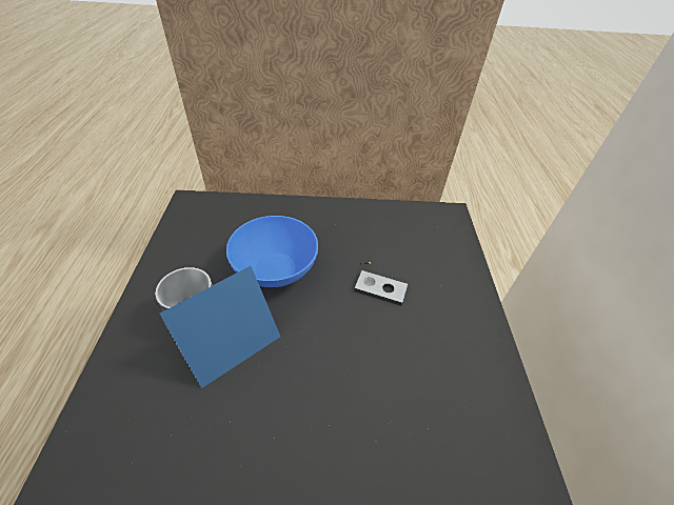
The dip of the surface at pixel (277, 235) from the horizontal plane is 52 deg.
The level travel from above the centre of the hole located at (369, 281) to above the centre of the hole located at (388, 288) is 40 millimetres.
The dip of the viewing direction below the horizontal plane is 47 deg.
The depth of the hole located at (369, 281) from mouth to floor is 12 millimetres.
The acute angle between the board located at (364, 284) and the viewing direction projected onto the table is 73 deg.
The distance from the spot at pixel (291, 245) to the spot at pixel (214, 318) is 263 millimetres.
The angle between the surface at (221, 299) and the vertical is 29 deg.
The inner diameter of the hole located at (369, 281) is 25 millimetres.
